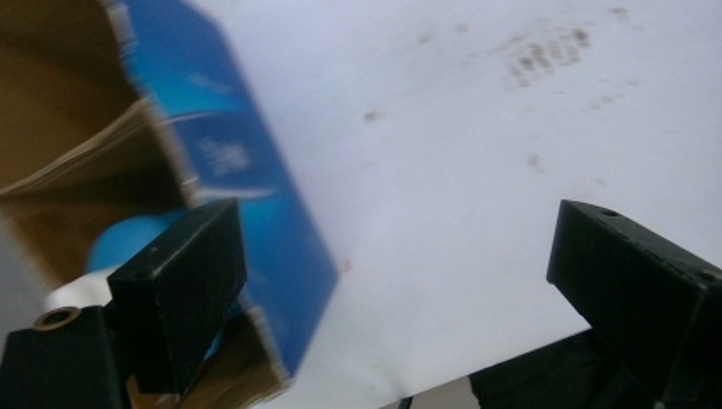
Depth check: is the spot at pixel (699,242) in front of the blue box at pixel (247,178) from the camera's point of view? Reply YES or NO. NO.
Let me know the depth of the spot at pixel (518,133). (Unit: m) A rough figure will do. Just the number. 0.31
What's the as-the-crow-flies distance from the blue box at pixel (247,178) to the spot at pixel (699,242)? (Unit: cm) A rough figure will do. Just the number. 37
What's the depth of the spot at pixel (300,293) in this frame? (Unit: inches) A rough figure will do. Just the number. 9
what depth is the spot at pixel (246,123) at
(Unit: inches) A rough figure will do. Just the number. 11
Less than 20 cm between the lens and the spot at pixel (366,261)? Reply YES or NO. NO.
